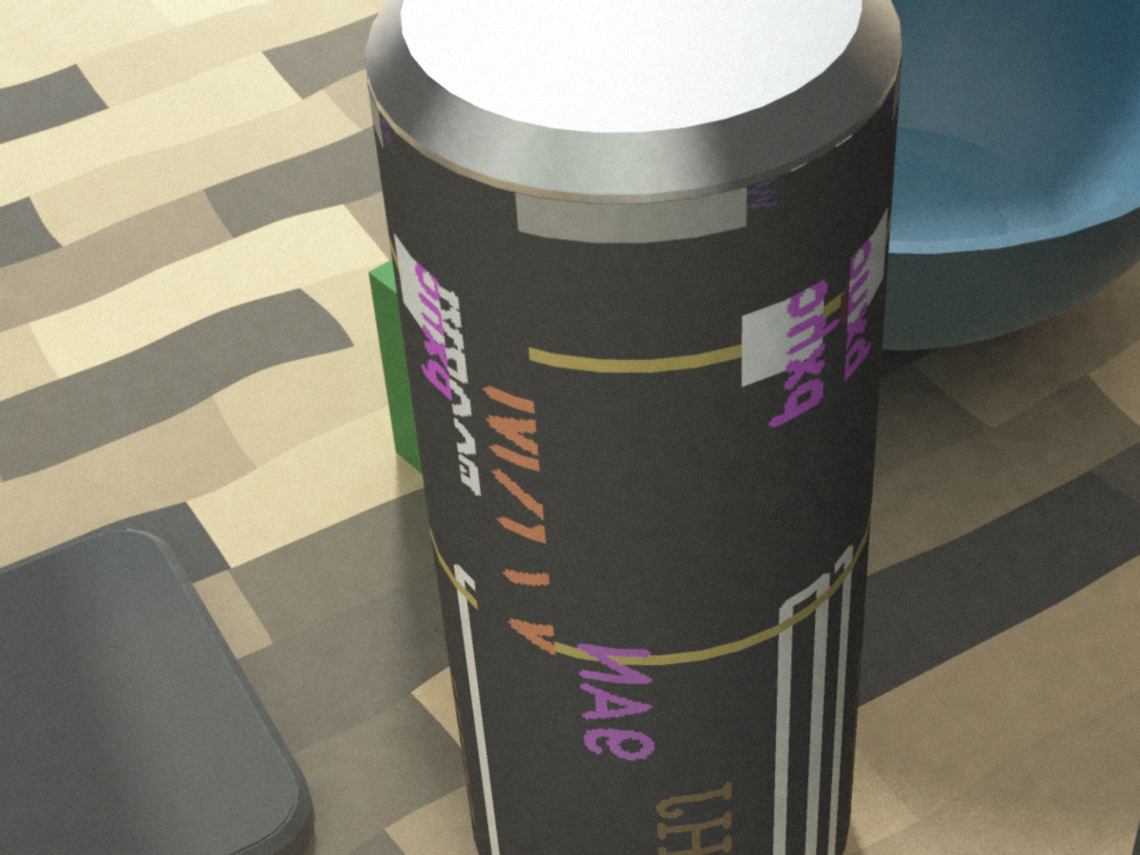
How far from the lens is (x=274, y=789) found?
289 millimetres

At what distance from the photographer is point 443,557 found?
238 millimetres

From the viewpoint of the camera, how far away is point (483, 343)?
202 mm

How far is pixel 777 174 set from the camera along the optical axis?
0.186 metres

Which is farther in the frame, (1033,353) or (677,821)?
(1033,353)

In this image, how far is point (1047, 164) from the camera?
0.389 m

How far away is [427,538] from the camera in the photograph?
0.335 metres

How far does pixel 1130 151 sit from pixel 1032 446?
6.7 centimetres

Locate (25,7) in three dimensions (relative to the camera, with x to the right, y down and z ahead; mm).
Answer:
(-124, -96, 466)

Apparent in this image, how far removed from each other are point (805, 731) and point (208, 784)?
0.092 metres

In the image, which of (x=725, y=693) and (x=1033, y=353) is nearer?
(x=725, y=693)

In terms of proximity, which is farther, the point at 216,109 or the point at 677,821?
the point at 216,109

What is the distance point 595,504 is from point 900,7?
224 millimetres

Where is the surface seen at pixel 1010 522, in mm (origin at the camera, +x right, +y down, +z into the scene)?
(71, 15, 331)

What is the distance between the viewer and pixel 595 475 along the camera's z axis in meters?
0.208

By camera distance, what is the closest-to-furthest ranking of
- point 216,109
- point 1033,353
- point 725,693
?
point 725,693
point 1033,353
point 216,109

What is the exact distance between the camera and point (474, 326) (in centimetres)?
20.1

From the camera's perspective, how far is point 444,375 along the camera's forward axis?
211 millimetres

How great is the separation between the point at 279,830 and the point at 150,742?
2.6 centimetres

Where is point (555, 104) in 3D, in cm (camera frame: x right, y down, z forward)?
(-0.1, -3.0, 18.8)

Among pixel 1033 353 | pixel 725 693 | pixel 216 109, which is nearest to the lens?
pixel 725 693

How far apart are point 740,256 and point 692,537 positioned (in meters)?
0.036

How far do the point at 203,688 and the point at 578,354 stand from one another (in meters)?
0.128
